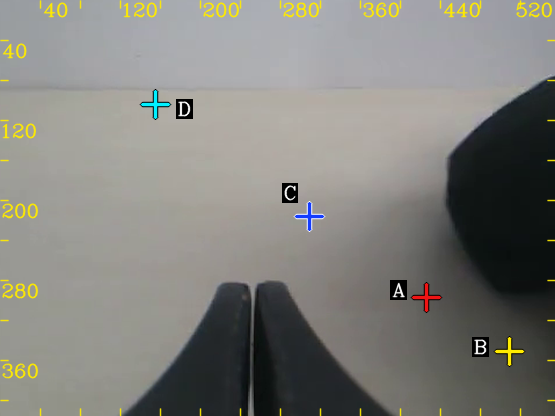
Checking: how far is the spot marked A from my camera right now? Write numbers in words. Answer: forty-five centimetres
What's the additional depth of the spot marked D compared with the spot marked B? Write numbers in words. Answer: twenty-six centimetres
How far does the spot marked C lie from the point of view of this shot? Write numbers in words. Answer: fifty-two centimetres
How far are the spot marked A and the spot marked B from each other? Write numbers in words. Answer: seven centimetres
